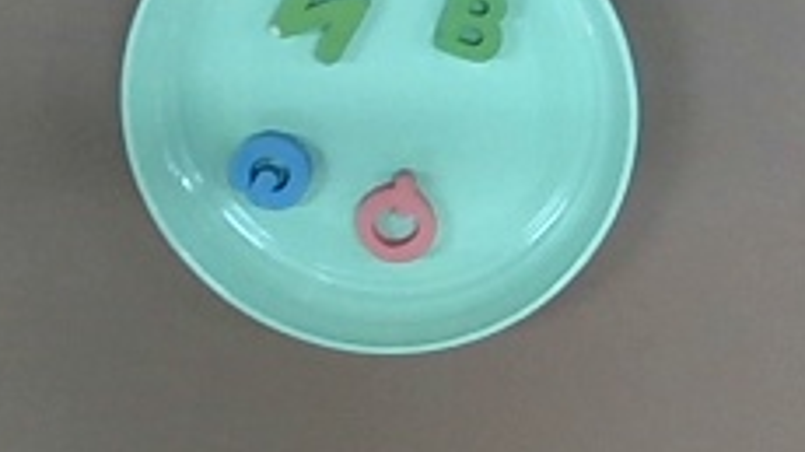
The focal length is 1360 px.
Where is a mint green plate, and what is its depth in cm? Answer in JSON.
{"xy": [502, 96], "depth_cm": 53.9}
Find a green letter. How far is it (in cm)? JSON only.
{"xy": [306, 8], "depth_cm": 52.8}
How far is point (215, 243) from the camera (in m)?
0.54
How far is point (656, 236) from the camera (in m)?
0.56
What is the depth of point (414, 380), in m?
0.58
